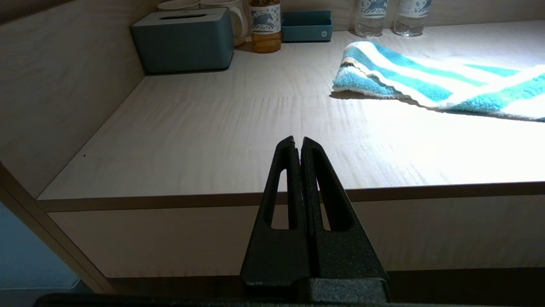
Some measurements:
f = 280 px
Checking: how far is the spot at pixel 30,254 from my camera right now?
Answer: about 21.5 in
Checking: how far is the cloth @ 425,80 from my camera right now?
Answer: about 15.9 in
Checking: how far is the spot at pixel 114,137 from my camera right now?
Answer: about 14.8 in
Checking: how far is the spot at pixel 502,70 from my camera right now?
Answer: about 16.1 in
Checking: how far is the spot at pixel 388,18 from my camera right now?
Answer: about 25.6 in
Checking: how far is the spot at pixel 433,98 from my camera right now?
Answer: about 15.1 in
